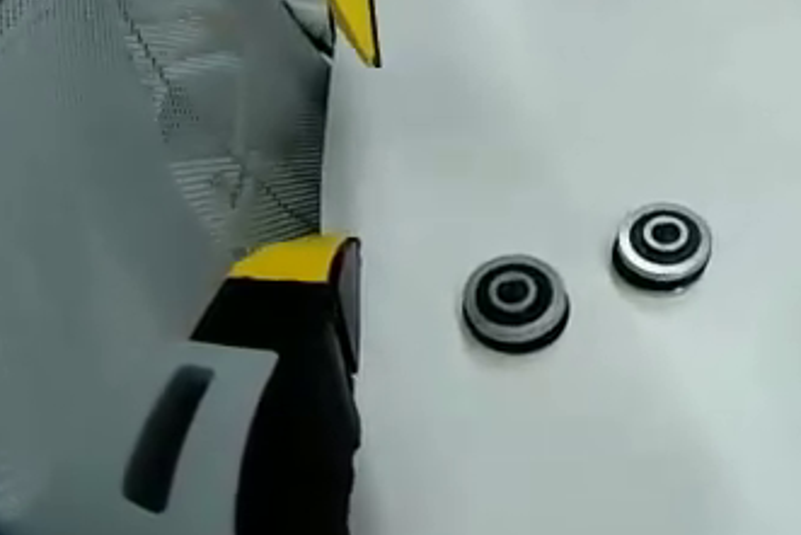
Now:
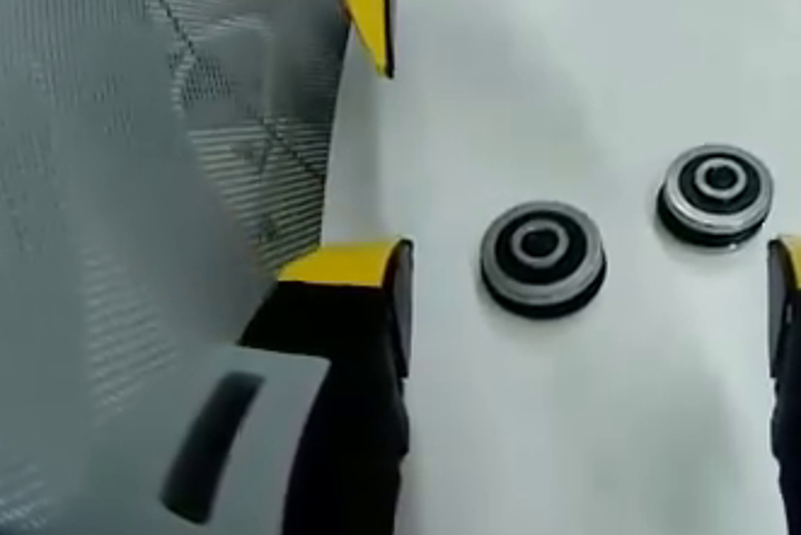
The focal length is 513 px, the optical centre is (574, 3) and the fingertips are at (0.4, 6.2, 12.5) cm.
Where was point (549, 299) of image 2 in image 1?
[521, 337]
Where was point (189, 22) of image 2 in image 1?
[171, 64]
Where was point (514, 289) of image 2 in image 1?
[491, 329]
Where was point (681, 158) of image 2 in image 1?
[631, 215]
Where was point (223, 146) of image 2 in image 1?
[200, 176]
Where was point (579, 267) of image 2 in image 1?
[546, 311]
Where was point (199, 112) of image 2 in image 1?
[178, 145]
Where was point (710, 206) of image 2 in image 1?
[657, 258]
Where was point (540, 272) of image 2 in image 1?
[514, 315]
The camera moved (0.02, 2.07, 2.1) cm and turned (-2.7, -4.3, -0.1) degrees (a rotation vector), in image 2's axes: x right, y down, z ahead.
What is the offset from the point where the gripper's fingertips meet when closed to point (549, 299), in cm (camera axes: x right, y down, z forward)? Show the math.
Match in image 1: (521, 337)
Lens distortion: too large to triangulate
Depth: about 14.4 cm
Right of the camera: about -0.8 cm
Down from the camera: about 9.4 cm
From the fingertips = (right, down, depth) - fingertips = (-0.8, 9.4, 14.4) - (0.4, 6.2, 12.5) = (-1.2, 3.2, 1.9) cm
Between the fingers? no
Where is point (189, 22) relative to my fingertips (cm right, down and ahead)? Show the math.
Match in image 1: (171, 64)
Lens distortion: too large to triangulate
Depth: about 20.7 cm
Right of the camera: about -19.6 cm
Down from the camera: about 1.0 cm
From the fingertips = (right, down, depth) - fingertips = (-19.6, 1.0, 20.7) - (0.4, 6.2, 12.5) = (-20.0, -5.2, 8.2) cm
Between the fingers? no
